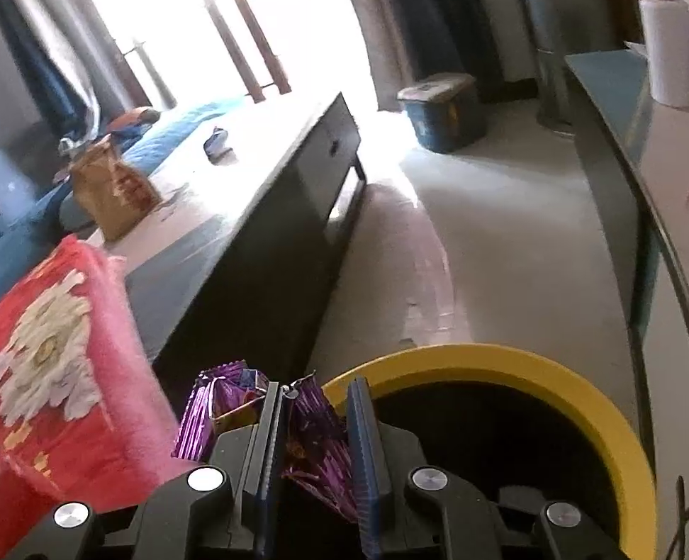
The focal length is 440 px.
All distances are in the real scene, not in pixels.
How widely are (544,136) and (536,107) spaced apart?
11.57 inches

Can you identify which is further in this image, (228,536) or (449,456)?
(449,456)

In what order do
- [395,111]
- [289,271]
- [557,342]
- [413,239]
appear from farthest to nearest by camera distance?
[395,111] → [413,239] → [289,271] → [557,342]

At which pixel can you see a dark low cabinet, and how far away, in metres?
(269, 241), 0.927 metres

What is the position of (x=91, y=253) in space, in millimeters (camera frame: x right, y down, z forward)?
(-438, -50, 670)

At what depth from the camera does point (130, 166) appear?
3.515 ft

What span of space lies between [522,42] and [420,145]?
2.193 feet

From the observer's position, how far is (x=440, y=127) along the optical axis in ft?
5.20

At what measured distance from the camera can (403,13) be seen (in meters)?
1.58

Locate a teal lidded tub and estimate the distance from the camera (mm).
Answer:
(443, 113), 1545 mm

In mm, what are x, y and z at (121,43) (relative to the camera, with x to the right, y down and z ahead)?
(-1398, -1547, 2254)

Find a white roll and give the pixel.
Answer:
(673, 49)

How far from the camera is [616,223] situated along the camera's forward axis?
2.306ft

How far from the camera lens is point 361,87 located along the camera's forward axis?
83.96 inches

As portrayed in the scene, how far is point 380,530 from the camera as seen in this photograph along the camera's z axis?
0.220ft

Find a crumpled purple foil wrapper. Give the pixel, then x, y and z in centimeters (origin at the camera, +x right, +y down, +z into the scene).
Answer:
(312, 446), at (-0.9, 4.8, 11.9)

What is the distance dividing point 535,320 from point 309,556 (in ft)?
2.58

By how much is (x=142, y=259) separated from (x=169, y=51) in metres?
2.10

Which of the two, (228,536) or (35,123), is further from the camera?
(35,123)

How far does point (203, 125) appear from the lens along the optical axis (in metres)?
1.73

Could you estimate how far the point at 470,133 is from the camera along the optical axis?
161.2 cm
